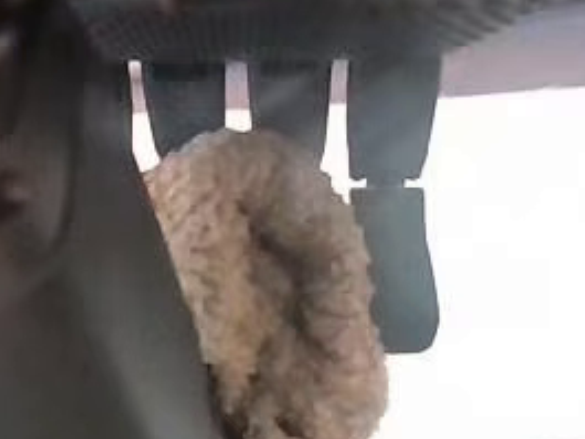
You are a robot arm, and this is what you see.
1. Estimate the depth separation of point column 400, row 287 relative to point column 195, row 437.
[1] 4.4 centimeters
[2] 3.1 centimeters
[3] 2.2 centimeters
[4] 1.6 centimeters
1
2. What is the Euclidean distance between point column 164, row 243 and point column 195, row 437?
2.4 centimeters.
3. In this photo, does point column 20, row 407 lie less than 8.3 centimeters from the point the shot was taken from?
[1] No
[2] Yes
2
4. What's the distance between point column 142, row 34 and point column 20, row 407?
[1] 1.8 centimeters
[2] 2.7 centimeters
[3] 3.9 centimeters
3
